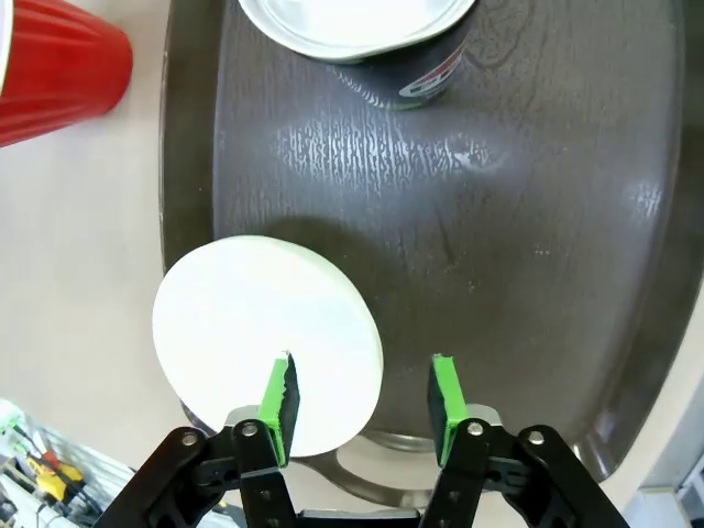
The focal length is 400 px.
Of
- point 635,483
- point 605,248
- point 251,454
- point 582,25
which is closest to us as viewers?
point 251,454

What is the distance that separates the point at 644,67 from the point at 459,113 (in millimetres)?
106

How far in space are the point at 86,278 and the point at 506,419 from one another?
30.2cm

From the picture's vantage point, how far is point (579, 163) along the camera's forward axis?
169 millimetres

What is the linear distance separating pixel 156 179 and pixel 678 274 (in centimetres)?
29.8

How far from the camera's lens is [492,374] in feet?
0.703

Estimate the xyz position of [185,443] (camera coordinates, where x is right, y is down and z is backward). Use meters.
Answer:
(-0.045, 0.044, -0.091)

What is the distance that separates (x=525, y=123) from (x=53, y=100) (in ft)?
0.738

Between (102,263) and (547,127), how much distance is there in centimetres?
28.2

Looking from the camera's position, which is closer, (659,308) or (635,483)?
(659,308)

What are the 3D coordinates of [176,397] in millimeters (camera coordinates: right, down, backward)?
(-133, 92, -264)

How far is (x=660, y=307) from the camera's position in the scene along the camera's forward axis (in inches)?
6.92

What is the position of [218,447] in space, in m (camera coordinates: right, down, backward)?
(-0.037, 0.046, -0.095)

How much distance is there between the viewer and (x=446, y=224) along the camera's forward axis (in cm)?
19.1

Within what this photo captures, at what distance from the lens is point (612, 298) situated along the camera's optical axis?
0.188 m

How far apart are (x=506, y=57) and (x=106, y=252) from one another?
26.6 cm

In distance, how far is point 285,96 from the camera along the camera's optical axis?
0.181 meters

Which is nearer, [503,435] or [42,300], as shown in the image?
[503,435]

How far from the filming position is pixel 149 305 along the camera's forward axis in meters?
0.241

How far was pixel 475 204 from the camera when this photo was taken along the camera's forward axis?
185mm

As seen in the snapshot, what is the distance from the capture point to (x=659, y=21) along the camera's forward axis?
0.134 metres

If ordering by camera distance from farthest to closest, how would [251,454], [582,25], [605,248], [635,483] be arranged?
[635,483], [605,248], [582,25], [251,454]

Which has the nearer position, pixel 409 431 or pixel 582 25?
pixel 582 25
